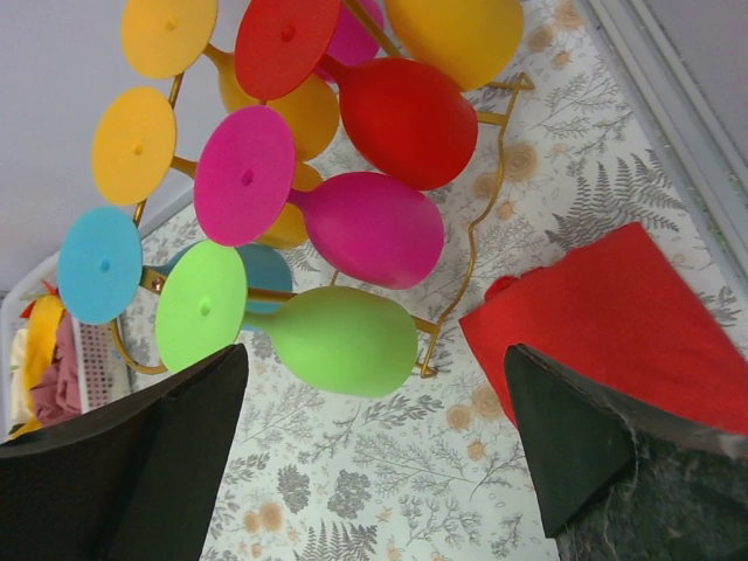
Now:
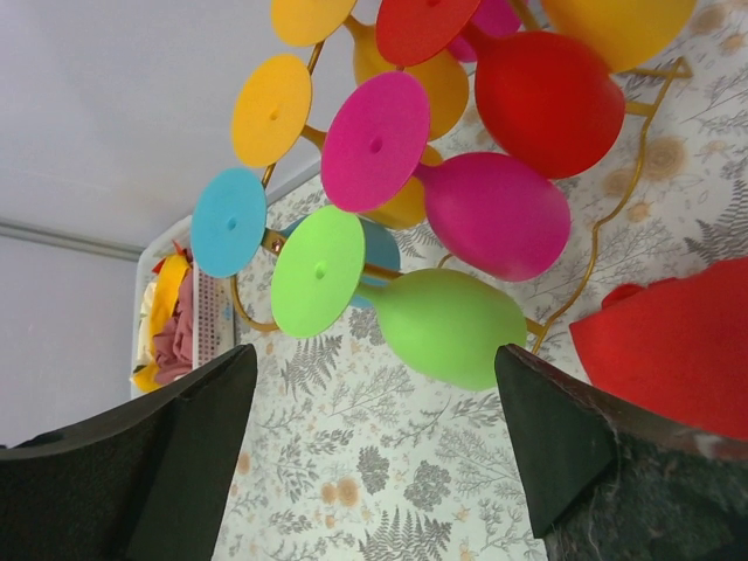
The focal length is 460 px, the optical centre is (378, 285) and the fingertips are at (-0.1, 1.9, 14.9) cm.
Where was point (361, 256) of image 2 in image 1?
[244, 289]
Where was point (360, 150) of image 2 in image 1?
[231, 183]
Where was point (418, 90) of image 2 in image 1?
[281, 123]
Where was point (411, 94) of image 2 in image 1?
[275, 127]
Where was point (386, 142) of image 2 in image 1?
[256, 174]
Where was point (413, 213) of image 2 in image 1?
[298, 233]
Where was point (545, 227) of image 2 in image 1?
[421, 236]
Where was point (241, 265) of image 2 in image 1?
[122, 307]
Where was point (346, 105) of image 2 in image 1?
[213, 139]
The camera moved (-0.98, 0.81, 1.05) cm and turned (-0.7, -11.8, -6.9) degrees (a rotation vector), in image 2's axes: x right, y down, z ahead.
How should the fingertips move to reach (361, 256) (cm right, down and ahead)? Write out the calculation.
Match in image 1: (244, 289)
Lens distortion: small
Without the rotation = (244, 289) rotated by (0.7, 11.8, 6.9) degrees = (343, 273)
Shift in x = 343 - 361 = -18 px
Pixels from centre = 343 - 378 = -35 px
Depth = (focal length * move right - pixels from centre * move ahead) / shift = (460 * (-0.98) - (-35) * 1.05) / (-18) = (-450.8 - (-36.75)) / (-18) = -414.05 / (-18) = 23.0 cm
Right of the camera = (x - centre x) * depth / focal length = (361 - 378) * 23.0 / 460 = -0.8 cm
Down from the camera = (y - centre y) * depth / focal length = (256 - 285) * 23.0 / 460 = -1.4 cm
From the fingertips = (right, down, depth) - fingertips = (-0.8, -1.4, 23.0) - (-0.1, 1.9, 14.9) = (-0.7, -3.3, 8.1) cm
If I closed now, would that point be between the fingertips? no
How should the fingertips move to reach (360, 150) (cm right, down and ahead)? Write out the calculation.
Match in image 1: (231, 183)
Lens distortion: small
Without the rotation = (231, 183) rotated by (0.7, 11.8, 6.9) degrees = (343, 171)
Shift in y = 171 - 150 = 21 px
Pixels from centre = 171 - 285 = -114 px
Depth = (focal length * move down - pixels from centre * move ahead) / shift = (460 * 0.81 - (-114) * 1.05) / 21 = (372.6 - (-119.7)) / 21 = 492.3 / 21 = 23.4 cm
Right of the camera = (x - centre x) * depth / focal length = (360 - 378) * 23.4 / 460 = -0.9 cm
Down from the camera = (y - centre y) * depth / focal length = (150 - 285) * 23.4 / 460 = -6.9 cm
From the fingertips = (right, down, depth) - fingertips = (-0.9, -6.9, 23.4) - (-0.1, 1.9, 14.9) = (-0.8, -8.8, 8.5) cm
If I closed now, would that point be between the fingertips? no
